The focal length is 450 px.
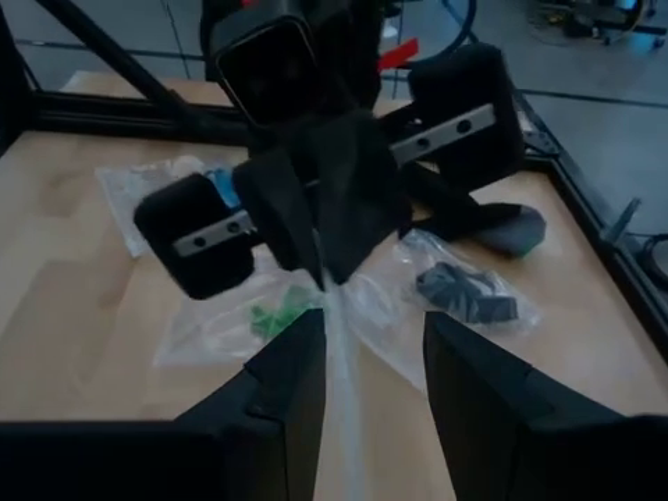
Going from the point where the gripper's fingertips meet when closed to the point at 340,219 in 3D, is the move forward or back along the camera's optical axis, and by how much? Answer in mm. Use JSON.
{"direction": "forward", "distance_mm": 62}

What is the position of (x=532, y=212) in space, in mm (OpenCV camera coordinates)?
(217, -42, 499)

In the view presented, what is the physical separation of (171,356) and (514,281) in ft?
1.16

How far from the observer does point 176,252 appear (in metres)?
0.23

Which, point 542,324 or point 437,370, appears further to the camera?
point 542,324

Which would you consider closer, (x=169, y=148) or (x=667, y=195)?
(x=169, y=148)

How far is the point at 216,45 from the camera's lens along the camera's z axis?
200 millimetres

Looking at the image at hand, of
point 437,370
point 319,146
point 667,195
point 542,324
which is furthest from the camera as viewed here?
point 667,195

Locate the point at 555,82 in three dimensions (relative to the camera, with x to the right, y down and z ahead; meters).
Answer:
(1.393, -1.054, 2.847)

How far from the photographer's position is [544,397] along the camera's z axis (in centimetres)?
6.4

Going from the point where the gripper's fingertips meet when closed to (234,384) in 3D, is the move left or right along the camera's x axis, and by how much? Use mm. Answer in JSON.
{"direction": "left", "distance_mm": 24}

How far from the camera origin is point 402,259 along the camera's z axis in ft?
1.59

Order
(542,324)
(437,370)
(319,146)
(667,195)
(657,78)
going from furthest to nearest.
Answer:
(657,78), (667,195), (542,324), (319,146), (437,370)

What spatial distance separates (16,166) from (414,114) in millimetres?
515

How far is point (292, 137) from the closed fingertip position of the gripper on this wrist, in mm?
136

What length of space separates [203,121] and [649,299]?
55.9cm

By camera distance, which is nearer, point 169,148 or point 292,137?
point 292,137

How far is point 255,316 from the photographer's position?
407 millimetres

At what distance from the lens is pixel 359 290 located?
0.44 meters

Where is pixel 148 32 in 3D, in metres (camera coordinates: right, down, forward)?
(-1.097, -1.284, 2.637)

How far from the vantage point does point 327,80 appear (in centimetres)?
22.1

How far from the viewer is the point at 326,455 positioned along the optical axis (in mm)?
333

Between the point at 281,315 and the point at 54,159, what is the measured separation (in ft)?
1.19

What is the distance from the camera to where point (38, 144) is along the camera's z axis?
1.831ft

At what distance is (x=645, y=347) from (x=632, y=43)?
4.11 metres

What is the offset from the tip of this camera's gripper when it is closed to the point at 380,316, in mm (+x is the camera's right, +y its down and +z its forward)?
(34, 43, 317)

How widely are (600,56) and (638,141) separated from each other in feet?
4.09
